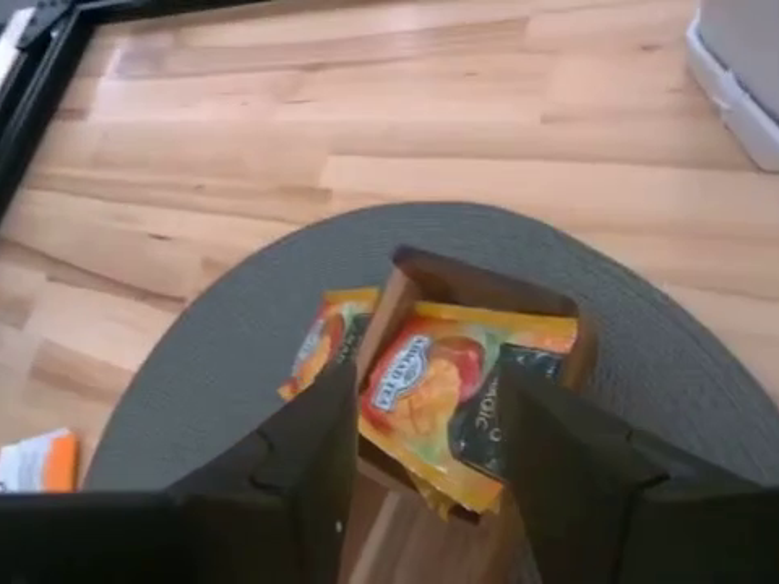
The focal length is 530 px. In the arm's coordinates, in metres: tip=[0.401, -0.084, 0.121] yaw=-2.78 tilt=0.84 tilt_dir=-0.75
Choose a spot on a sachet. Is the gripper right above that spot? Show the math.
Sachet: pixel (448, 404)
Going straight down, the gripper lands at: (549, 442)
Offset right in the image ≈ -0.022 m
Offset up in the image ≈ 0.008 m
Image right, in the arm's axes = (cos(yaw), sin(yaw)) = (cos(-2.78), sin(-2.78)) = (-0.935, -0.354)
Image up, in the arm's axes = (-sin(yaw), cos(yaw)) = (0.354, -0.935)
Move = offset right · image right + offset up · image up = -0.022 · (-0.935, -0.354) + 0.008 · (0.354, -0.935) = (0.023, 0.000) m
New position = tip + move = (0.401, -0.084) + (0.023, 0.000) = (0.424, -0.084) m
Length of the move = √(0.023² + 0.000²) = 0.023 m
Lined up (within 0.02 m)? 0.023 ≥ 0.02, so no
